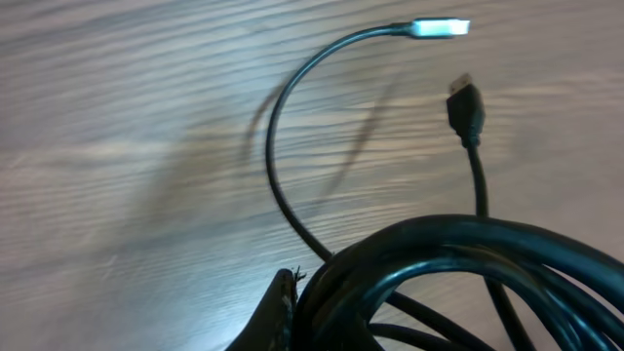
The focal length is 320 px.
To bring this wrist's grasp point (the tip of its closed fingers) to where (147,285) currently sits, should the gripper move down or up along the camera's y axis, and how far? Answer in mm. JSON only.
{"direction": "down", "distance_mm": 48}

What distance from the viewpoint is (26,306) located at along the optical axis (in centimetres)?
21.7

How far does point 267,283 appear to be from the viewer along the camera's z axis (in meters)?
0.261

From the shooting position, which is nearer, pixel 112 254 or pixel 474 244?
pixel 474 244

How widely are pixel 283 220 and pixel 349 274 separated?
0.563 ft

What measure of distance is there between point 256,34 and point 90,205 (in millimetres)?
168

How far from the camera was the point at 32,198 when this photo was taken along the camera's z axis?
208 mm

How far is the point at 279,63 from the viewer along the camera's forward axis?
0.238 metres

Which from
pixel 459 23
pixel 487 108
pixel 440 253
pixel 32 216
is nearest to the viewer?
pixel 440 253

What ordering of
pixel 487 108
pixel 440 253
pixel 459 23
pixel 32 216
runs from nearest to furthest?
pixel 440 253 < pixel 32 216 < pixel 459 23 < pixel 487 108

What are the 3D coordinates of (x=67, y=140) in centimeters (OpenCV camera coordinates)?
(-16.3, -2.3, 20.9)

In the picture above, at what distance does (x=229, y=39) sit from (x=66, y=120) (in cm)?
12.1

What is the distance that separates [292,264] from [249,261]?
0.037 m

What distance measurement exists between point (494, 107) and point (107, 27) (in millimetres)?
320

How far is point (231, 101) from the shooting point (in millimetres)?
233

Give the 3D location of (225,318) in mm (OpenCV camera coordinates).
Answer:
(-71, 116, 256)

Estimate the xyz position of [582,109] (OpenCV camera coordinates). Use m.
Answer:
(0.280, -0.069, 0.325)

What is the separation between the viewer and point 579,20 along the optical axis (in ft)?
1.007

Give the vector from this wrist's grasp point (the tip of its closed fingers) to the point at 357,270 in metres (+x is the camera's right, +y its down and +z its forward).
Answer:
(0.013, -0.007, -0.006)

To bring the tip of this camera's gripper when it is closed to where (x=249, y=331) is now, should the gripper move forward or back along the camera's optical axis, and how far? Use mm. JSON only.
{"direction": "back", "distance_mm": 35}

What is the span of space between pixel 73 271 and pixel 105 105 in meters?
0.119

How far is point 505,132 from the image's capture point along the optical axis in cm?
30.3

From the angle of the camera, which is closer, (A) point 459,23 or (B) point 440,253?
(B) point 440,253

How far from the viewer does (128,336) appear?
0.781 ft

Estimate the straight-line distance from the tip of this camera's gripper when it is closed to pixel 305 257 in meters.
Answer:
0.175

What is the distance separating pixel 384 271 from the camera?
0.089m

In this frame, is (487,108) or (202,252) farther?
(487,108)
